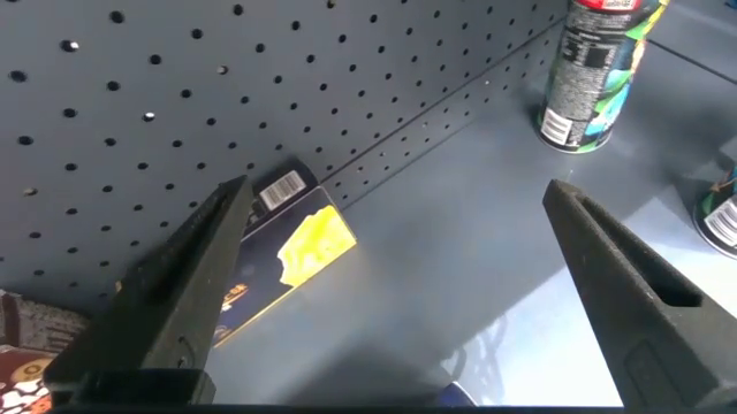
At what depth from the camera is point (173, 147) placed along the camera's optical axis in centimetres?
23.5

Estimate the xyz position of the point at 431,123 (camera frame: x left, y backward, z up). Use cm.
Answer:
(-5.8, -35.6, 8.0)

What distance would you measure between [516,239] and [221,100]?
25.4 cm

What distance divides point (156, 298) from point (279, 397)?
0.860 feet

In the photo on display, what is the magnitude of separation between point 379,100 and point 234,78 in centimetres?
11.6

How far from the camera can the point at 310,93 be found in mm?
262

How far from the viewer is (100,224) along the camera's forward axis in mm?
240

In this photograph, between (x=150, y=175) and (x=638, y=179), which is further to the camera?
(x=638, y=179)

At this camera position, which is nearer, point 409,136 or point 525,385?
point 525,385

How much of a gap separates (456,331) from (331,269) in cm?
12.2

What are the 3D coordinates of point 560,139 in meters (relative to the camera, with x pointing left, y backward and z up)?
(-0.171, -0.341, 0.062)

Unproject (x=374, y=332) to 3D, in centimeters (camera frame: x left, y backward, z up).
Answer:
(-0.5, -31.2, -10.2)

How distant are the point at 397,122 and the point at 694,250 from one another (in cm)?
25.7

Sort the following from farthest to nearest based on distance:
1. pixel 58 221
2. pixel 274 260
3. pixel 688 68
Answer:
pixel 688 68 > pixel 274 260 > pixel 58 221

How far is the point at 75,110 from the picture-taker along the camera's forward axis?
0.627ft

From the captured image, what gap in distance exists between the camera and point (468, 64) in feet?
1.07

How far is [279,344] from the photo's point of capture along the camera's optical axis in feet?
1.06

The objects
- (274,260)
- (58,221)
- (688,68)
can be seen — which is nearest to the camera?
(58,221)

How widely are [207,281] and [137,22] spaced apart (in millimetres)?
156

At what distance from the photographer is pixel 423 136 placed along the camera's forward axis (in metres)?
0.36

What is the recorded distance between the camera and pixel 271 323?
13.20 inches

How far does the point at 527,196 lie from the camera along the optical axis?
0.34 m

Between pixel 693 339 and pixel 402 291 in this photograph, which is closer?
pixel 693 339
